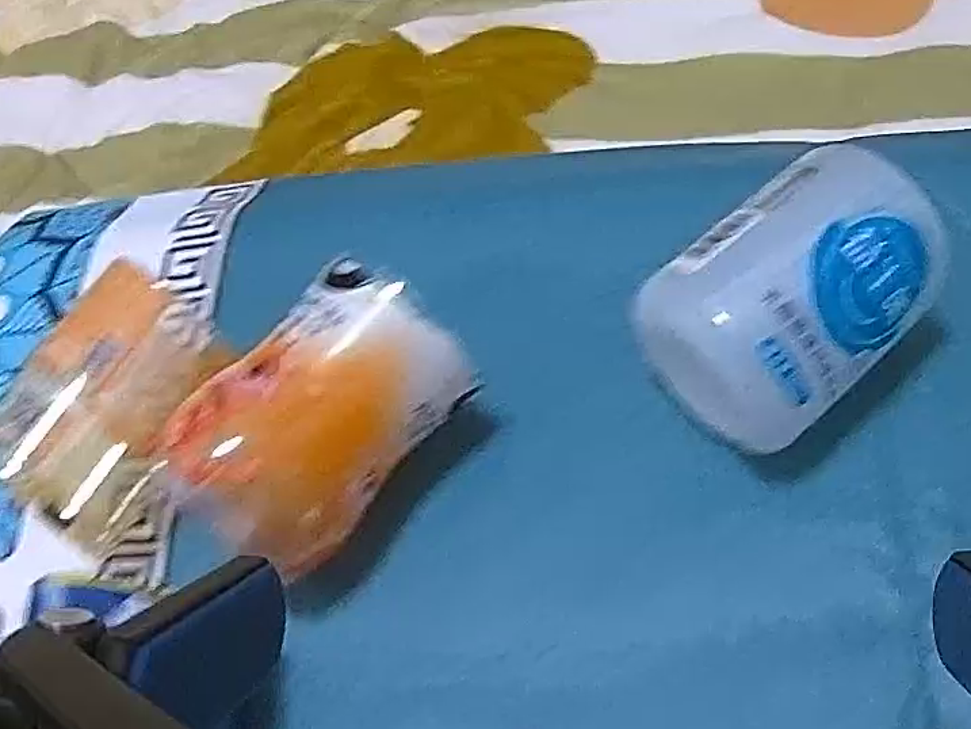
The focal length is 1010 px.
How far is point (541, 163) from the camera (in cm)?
37.8
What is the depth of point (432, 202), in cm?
36.5
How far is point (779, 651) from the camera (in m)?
0.26
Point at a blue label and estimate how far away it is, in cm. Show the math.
Location: (866, 264)
Edge pixels: (868, 214), (868, 351)
Apparent size = 351 - 214 = 137 px
Real size ~ 3.6 cm
Depth = focal length * real size / apparent size = 1010 * 3.6 / 137 = 26.5 cm
